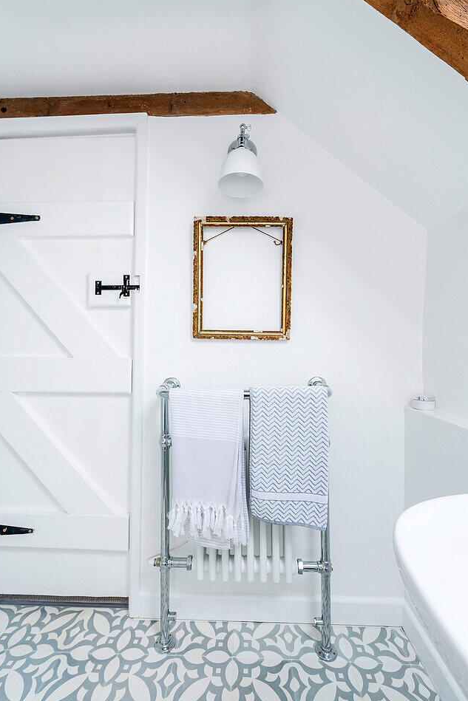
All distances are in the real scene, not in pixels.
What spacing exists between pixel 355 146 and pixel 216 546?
1.51 meters

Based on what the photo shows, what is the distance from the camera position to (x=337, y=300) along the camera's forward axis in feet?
5.24

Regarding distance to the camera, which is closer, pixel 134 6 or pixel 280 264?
pixel 134 6

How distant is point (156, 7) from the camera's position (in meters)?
1.21

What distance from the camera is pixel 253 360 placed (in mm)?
1618

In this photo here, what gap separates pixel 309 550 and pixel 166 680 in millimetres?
643

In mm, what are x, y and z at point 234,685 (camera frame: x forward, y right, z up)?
(1300, 0, -1055)

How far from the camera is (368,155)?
1434mm

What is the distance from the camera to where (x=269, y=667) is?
4.48 ft

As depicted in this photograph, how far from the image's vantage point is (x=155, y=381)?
1.65 meters

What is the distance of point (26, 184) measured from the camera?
5.58 ft

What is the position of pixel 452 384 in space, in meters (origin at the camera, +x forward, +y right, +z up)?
(1.37, 0.74, -0.11)

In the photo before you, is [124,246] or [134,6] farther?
[124,246]

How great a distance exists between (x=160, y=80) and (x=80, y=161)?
1.52 feet

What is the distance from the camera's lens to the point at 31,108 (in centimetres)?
169

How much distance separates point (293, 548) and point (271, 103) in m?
1.76

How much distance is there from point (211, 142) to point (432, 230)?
36.8 inches

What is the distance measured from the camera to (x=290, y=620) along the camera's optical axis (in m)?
1.58

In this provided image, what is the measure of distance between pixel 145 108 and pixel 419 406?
1.59 meters

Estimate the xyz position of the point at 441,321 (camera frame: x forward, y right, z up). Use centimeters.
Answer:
(144, 74, 10)
